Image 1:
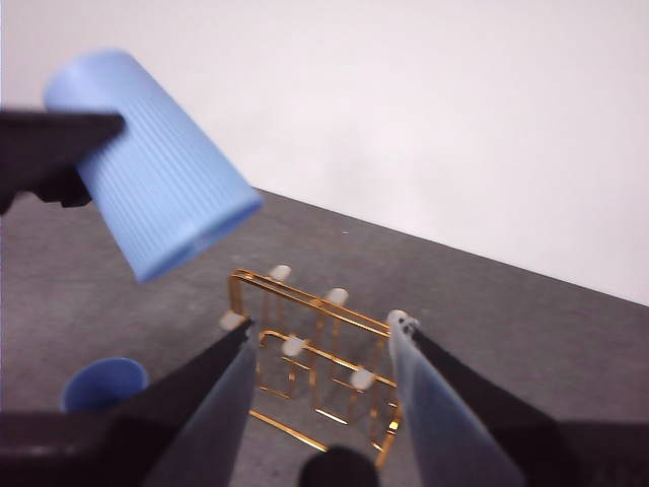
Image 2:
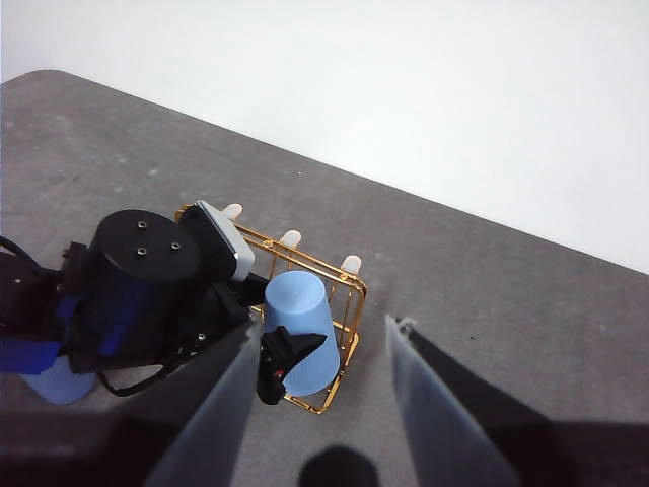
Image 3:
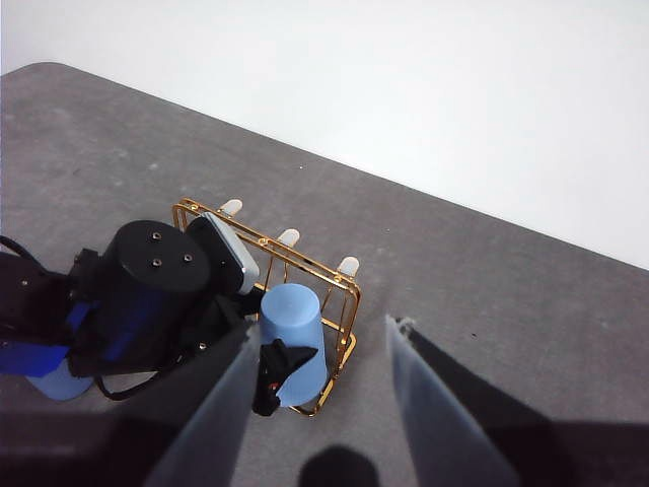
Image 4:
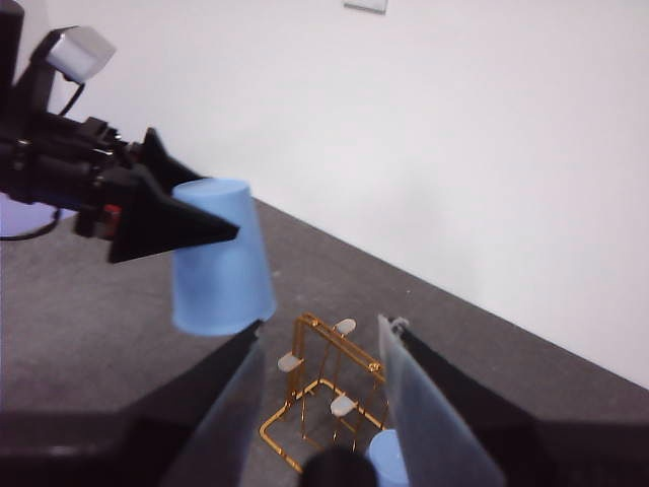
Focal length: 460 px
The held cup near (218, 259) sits 241mm from the gripper's fingertips.
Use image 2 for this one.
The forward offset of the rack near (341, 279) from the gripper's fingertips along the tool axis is 333mm.
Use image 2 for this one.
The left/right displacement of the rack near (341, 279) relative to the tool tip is 9mm to the right.
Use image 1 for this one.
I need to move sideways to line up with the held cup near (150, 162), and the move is 88mm to the left.
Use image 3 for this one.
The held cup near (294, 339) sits 211mm from the gripper's fingertips.
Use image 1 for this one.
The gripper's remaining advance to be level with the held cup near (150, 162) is 115mm.
